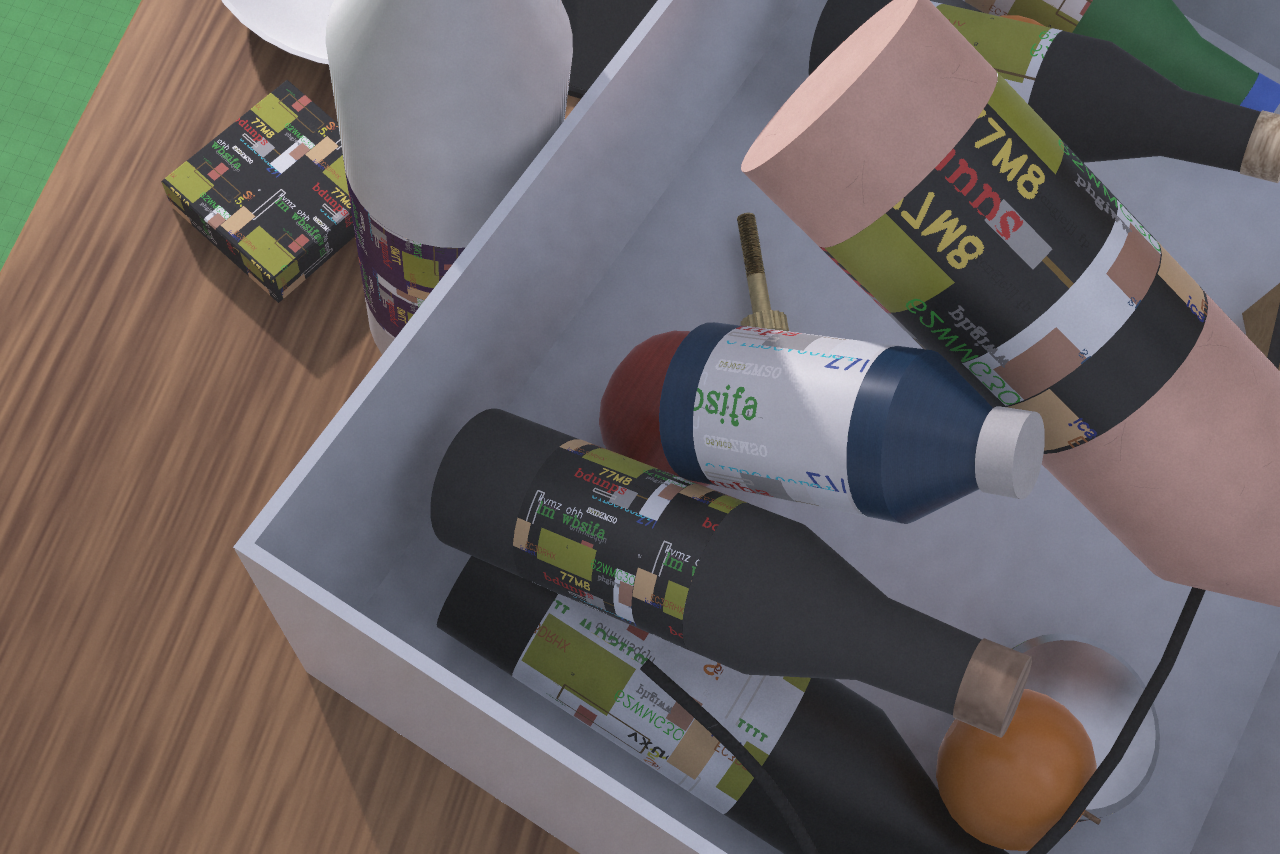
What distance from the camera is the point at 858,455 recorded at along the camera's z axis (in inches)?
18.78

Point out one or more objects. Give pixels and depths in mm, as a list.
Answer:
- bottle (839,424): 480 mm

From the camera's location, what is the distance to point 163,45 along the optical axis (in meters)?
0.754

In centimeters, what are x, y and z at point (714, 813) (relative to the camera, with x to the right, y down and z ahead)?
(3.4, 17.8, 64.7)

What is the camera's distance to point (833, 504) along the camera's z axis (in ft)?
1.639

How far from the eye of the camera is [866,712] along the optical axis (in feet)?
1.980

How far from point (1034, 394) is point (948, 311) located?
1.77 inches

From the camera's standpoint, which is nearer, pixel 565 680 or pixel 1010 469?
pixel 1010 469

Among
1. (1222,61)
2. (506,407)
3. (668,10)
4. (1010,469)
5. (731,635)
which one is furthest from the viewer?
(1222,61)

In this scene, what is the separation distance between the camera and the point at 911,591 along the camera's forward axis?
69.4cm

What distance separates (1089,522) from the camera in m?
0.718

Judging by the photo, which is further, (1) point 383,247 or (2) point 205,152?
(2) point 205,152

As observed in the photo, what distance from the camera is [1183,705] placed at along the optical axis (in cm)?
69.1

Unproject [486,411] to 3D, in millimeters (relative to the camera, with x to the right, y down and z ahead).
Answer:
(-62, -6, 569)

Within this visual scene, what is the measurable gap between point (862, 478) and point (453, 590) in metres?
0.204

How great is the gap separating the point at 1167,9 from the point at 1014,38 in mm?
147

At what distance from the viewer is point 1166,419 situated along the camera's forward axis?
1.642 ft

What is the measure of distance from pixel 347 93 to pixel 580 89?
29.2 cm
